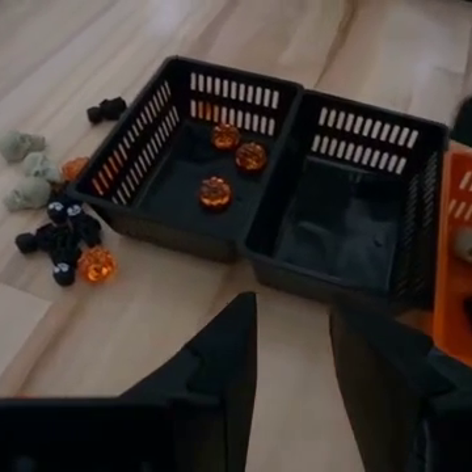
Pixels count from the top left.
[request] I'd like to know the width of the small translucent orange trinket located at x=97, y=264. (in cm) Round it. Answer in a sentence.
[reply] It's about 2 centimetres across.
